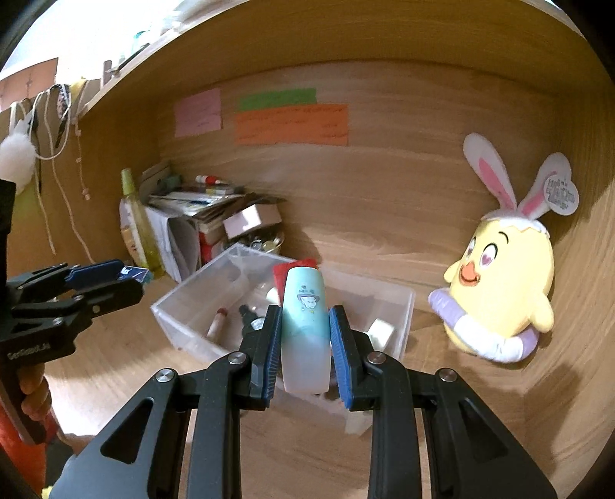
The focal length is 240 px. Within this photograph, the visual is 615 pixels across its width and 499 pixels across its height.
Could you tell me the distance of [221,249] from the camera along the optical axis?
16.19 inches

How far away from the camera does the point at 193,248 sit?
1.257 feet

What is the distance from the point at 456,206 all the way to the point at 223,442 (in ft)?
1.20

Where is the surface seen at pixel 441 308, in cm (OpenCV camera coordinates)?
(15.5, 6.1, 23.0)

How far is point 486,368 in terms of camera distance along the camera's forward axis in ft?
0.69

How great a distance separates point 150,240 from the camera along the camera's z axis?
38.0 centimetres

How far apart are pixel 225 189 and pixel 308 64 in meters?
0.26

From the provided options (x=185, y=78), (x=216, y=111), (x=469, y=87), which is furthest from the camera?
(x=216, y=111)

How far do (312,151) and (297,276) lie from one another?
27.3 cm

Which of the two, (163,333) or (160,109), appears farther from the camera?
(160,109)

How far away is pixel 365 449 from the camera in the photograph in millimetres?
162

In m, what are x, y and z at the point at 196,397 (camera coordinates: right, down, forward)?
(-0.035, 0.048, 0.063)

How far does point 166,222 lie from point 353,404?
0.36 meters

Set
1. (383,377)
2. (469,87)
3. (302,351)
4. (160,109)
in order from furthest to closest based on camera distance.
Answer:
(160,109), (469,87), (302,351), (383,377)

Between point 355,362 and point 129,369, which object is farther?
point 129,369

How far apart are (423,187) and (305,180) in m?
0.19

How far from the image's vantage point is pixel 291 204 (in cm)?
41.0

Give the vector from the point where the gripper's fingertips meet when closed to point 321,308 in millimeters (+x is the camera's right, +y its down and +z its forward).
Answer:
(8, -8, -6)

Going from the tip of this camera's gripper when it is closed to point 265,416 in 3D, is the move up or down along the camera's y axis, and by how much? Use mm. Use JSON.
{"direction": "down", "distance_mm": 129}

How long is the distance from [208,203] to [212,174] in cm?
13.8

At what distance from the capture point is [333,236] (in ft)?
1.33

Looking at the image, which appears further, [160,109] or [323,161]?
[160,109]

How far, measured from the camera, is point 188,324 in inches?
10.88

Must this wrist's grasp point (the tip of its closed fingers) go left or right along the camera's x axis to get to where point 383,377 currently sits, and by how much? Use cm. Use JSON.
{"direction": "right", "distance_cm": 2.5}

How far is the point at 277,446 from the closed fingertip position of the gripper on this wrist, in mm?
154

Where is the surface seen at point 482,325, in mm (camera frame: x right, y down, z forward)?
(182, 72, 183)

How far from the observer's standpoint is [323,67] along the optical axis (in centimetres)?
26.8
